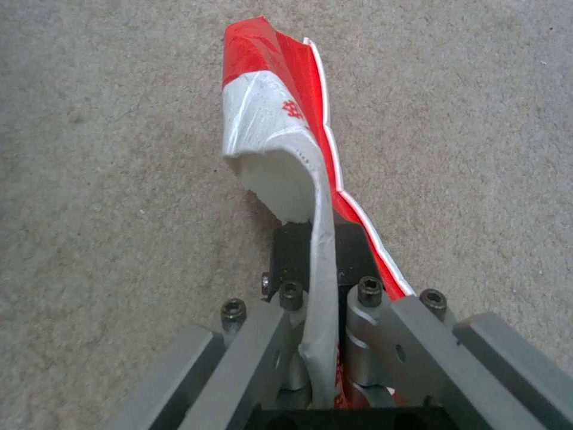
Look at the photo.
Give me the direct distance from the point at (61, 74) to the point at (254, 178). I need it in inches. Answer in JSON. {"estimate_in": 4.8}
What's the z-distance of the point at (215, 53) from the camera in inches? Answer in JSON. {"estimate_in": 7.2}
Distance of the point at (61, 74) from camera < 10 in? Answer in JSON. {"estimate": true}
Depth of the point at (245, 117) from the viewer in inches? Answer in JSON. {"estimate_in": 4.8}
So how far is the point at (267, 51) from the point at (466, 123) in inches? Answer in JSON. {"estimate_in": 6.0}
